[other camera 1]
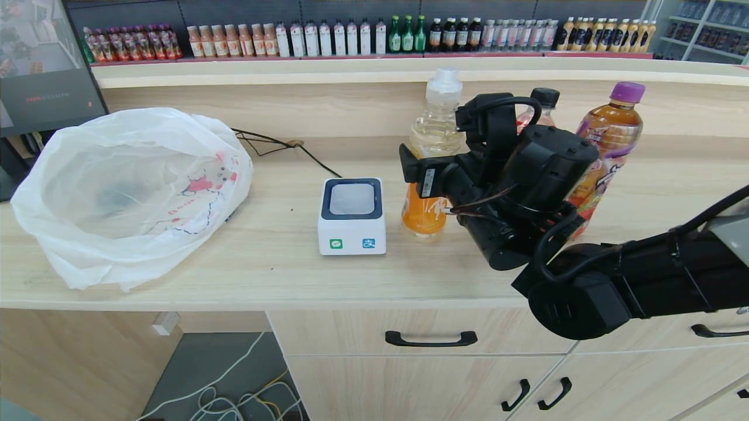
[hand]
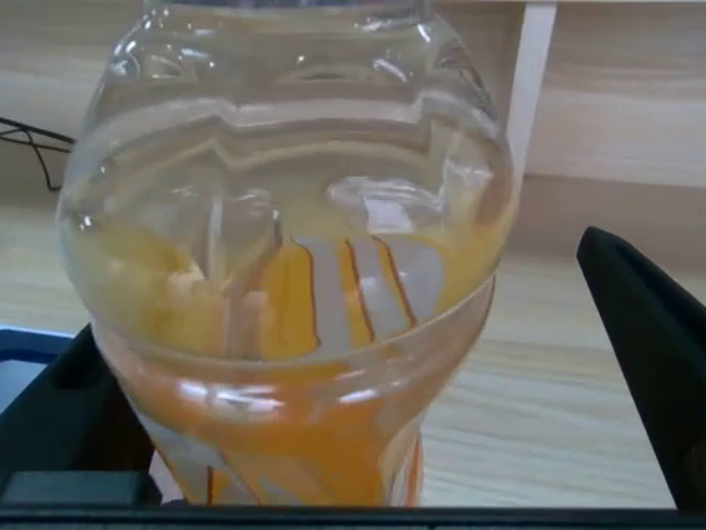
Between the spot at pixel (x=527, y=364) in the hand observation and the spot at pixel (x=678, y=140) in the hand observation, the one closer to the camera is the spot at pixel (x=527, y=364) in the hand observation.
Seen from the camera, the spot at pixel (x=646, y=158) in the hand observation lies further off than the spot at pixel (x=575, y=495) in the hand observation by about 19.1cm.
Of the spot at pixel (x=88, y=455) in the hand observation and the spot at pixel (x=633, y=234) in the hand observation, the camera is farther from the spot at pixel (x=633, y=234) in the hand observation.
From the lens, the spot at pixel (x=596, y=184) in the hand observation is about 40.7cm away.
